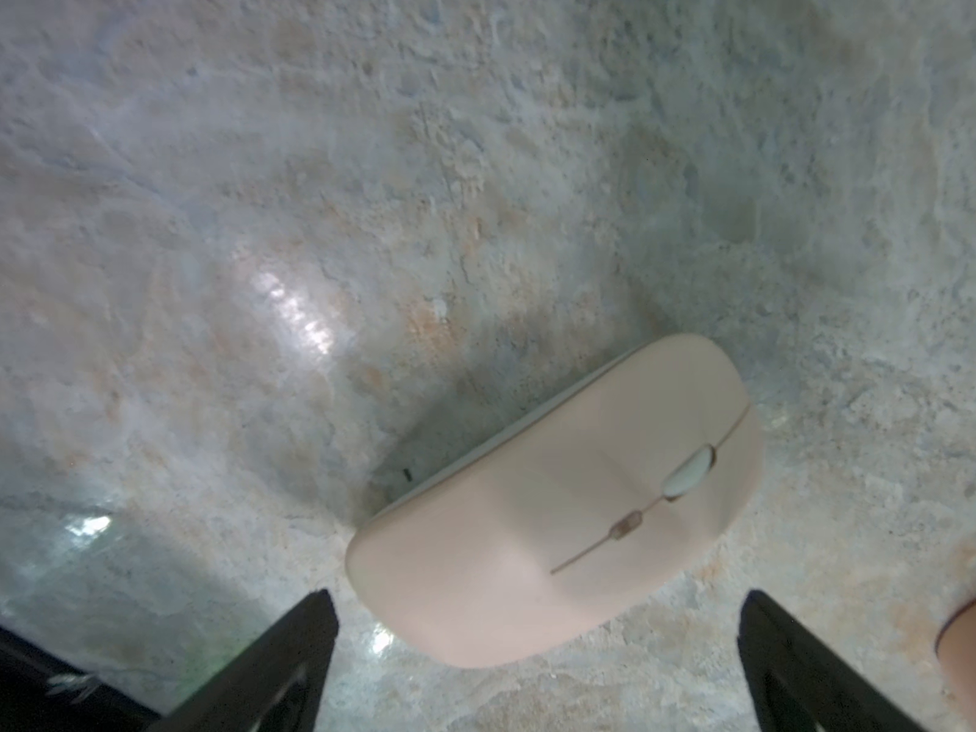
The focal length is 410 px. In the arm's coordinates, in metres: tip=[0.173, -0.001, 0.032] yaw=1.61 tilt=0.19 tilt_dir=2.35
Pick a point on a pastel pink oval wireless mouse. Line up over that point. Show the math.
Pastel pink oval wireless mouse: at (560, 507)
Where the gripper would land: (532, 587)
Gap right in the image ≈ 0.007 m
Gap up in the image ≈ 0.021 m
Image right, in the arm's axes = (cos(yaw), sin(yaw)) = (cos(1.61), sin(1.61)) = (-0.039, 0.999)
Image up, in the arm's axes = (-sin(yaw), cos(yaw)) = (-0.999, -0.039)
Move = gap right × image right + gap up × image up = 0.007 × (-0.039, 0.999) + 0.021 × (-0.999, -0.039) = (-0.021, 0.006) m
New position = tip + move = (0.173, -0.001) + (-0.021, 0.006) = (0.152, 0.005) m
Distance to move = √((-0.021)² + 0.006²) = 0.022 m
Lined up before the move (within 0.02 m)? 0.022 ≥ 0.02, so no
